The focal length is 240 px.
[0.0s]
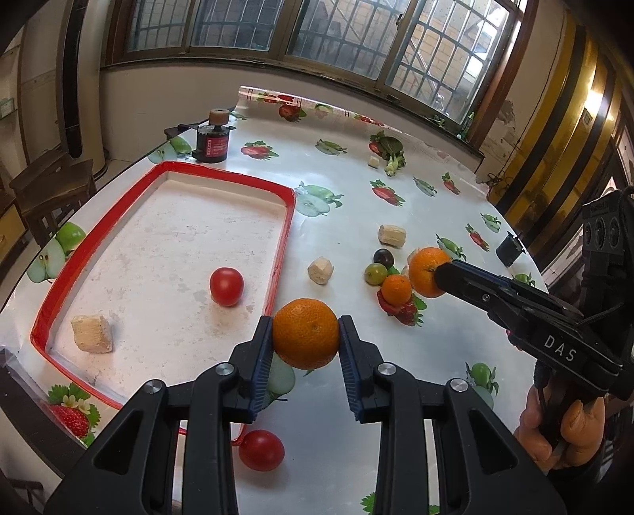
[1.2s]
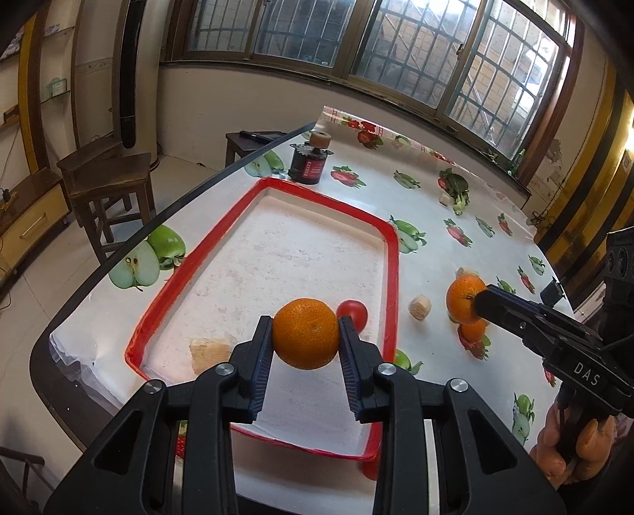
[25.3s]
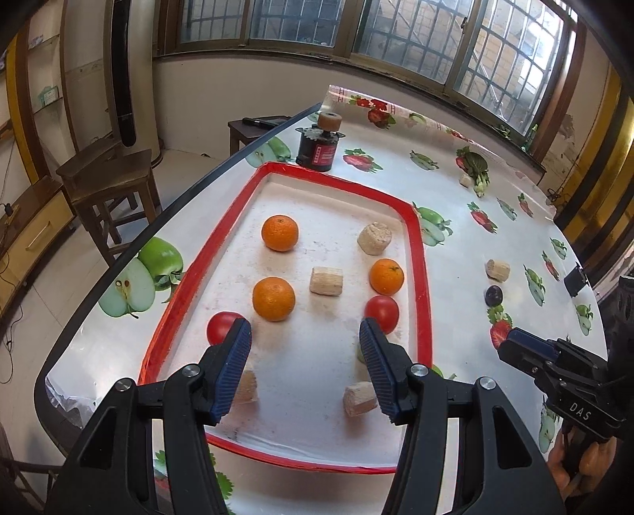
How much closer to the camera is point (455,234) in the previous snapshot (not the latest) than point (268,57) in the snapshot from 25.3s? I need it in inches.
23.6 in
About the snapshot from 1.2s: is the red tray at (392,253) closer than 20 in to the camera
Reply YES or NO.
YES
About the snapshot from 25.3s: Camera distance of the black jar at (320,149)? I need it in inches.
about 13.0 in
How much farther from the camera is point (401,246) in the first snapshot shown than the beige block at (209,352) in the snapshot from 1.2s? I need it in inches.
7.1 in
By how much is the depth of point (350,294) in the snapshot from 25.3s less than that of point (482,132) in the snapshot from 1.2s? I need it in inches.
35.2 in
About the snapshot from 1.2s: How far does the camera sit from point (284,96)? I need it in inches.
about 48.7 in
